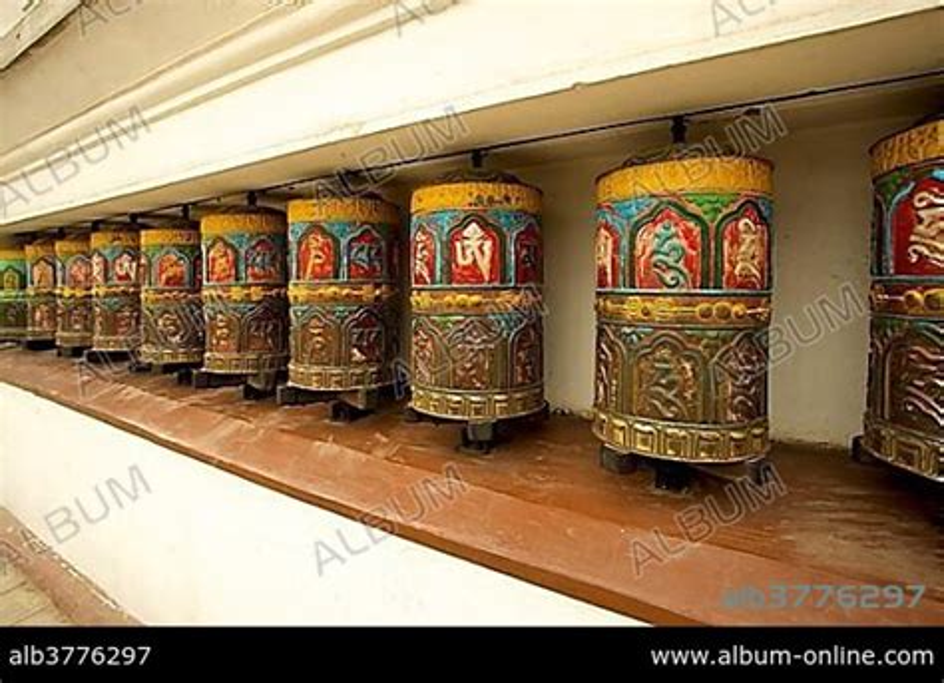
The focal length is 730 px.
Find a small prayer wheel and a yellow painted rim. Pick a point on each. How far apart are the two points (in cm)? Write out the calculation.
Small prayer wheel: at (682, 307), depth ≈ 71.9 cm
Yellow painted rim: at (688, 178), depth ≈ 71.6 cm
Difference across the image ≈ 12.7 cm
Depth difference = 71.9 - 71.6 = 0.3 cm
Distance = √(difference across the image² + depth difference²) = √(12.7² + 0.3²) = 12.7 cm
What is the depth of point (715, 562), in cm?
63.4
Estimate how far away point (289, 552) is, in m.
0.890
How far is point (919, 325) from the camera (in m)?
0.637
